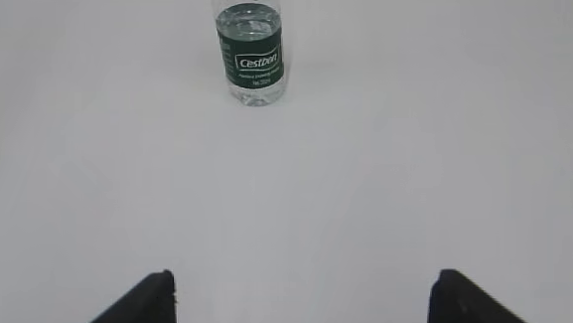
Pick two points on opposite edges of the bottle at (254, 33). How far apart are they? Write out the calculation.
Actual size: about 5.5 cm
Edges: (218, 37), (281, 31)
Apparent size = sqrt((281 - 218)^2 + (37 - 31)^2) = 63 px
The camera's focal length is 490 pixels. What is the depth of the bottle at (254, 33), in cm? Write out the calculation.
Depth = focal length * actual size / apparent size = 490 * 5.5 / 63 = 42.8 cm
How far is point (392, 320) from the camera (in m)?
0.345
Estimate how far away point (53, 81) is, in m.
0.515
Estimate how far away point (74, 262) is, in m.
0.382
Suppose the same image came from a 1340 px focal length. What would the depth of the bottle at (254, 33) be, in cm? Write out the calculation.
Depth = focal length * actual size / apparent size = 1340 * 5.5 / 63 = 117.0 cm
